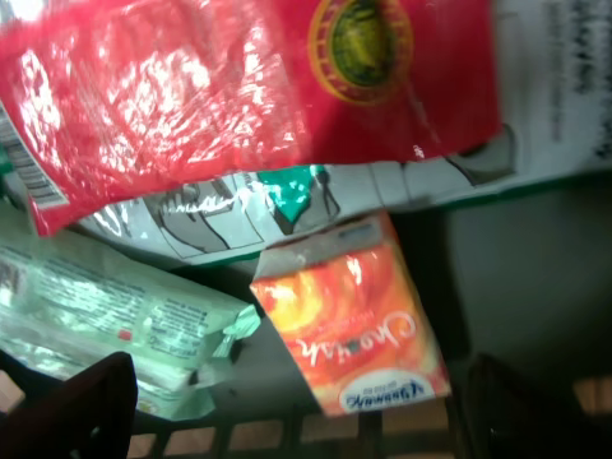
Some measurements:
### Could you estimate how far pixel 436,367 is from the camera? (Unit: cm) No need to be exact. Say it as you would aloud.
fifteen centimetres

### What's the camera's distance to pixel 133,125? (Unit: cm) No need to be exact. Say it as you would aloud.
twelve centimetres

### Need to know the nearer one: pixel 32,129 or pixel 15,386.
pixel 32,129

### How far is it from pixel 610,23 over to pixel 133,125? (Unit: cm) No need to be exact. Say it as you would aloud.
thirteen centimetres

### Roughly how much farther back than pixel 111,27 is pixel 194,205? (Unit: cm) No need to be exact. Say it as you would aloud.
five centimetres

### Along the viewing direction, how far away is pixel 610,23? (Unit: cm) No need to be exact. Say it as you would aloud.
eleven centimetres

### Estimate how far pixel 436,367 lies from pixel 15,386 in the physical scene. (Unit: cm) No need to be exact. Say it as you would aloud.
twenty-one centimetres

